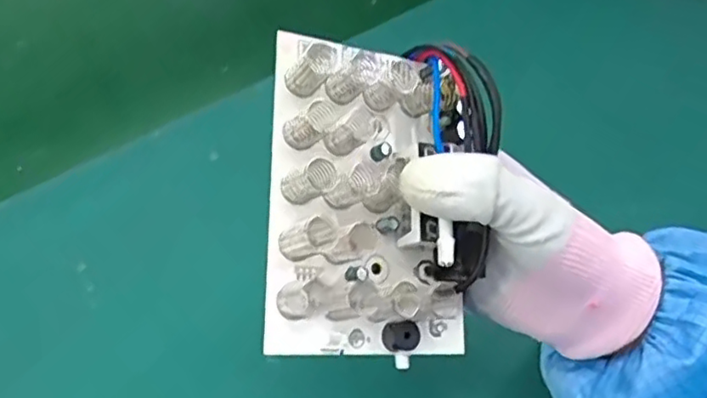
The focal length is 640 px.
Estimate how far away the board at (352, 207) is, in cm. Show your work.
Endpoints: (399, 55), (399, 370)
Real size ≈ 12.5 cm
Size in pixels = 370 - 55 = 315 px
Depth = focal length * real size / size in pixels = 640 * 12.5 / 315 = 25.4 cm
